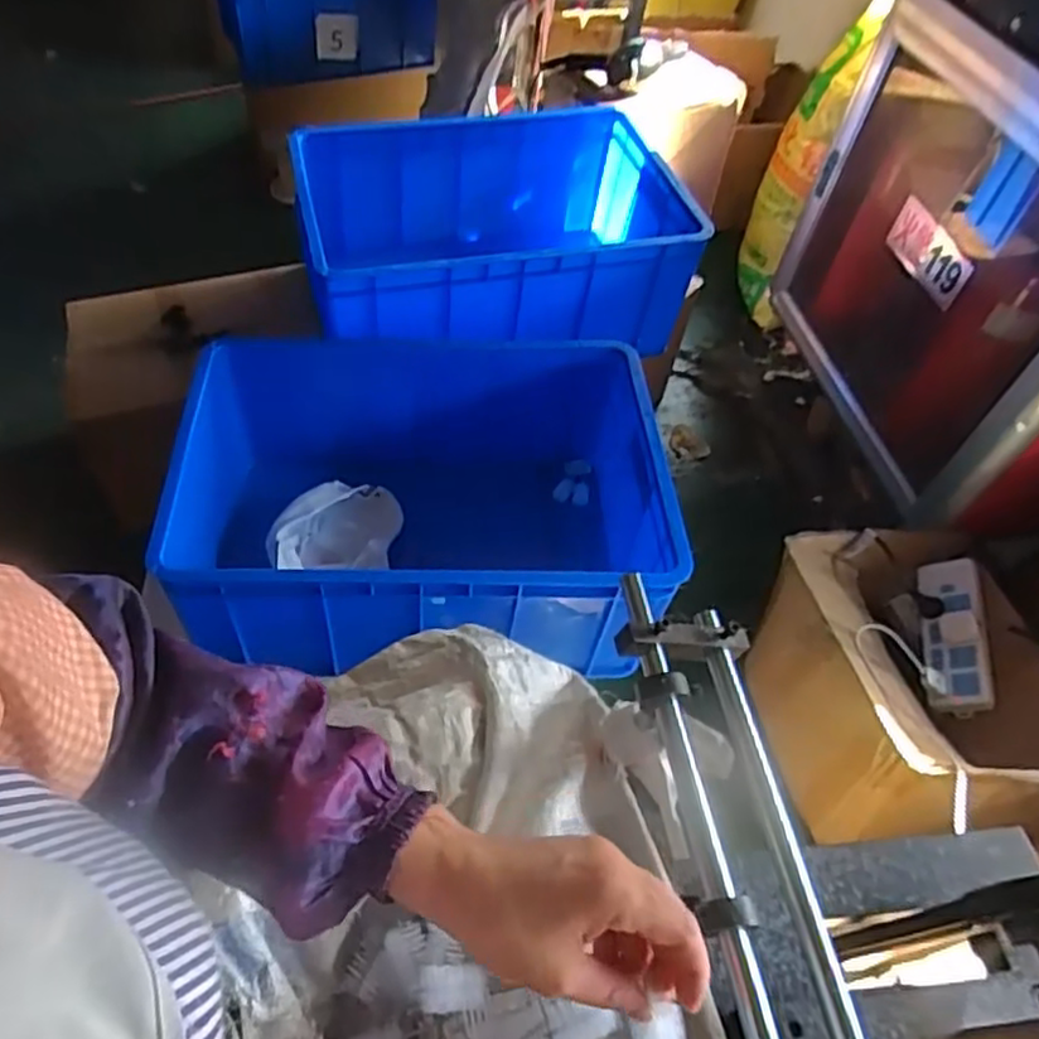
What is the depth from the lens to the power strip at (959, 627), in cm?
113.4
